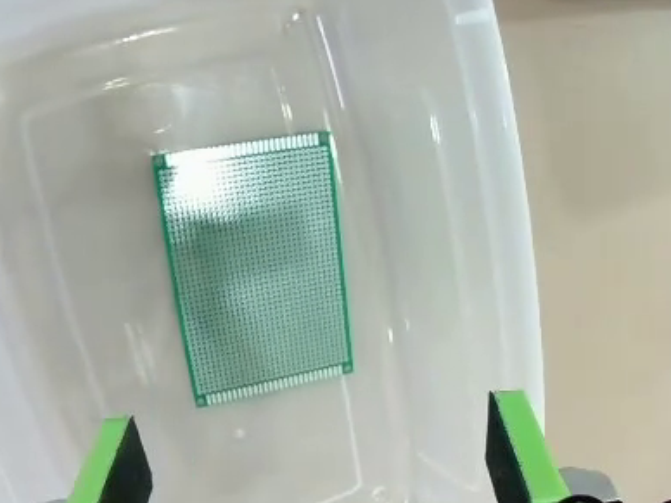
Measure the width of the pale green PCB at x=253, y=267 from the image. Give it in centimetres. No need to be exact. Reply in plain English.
The real width of the pale green PCB at x=253, y=267 is roughly 8 cm.
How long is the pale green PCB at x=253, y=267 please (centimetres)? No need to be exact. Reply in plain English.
Along its longest axis, the pale green PCB at x=253, y=267 measures 12 cm.
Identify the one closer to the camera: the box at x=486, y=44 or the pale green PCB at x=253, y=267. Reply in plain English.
Comparing the box at x=486, y=44 with the pale green PCB at x=253, y=267, the nearer to the camera is the box.
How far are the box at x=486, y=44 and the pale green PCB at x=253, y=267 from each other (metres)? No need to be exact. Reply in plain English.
As the crow flies, the box at x=486, y=44 to the pale green PCB at x=253, y=267 is 0.15 m.
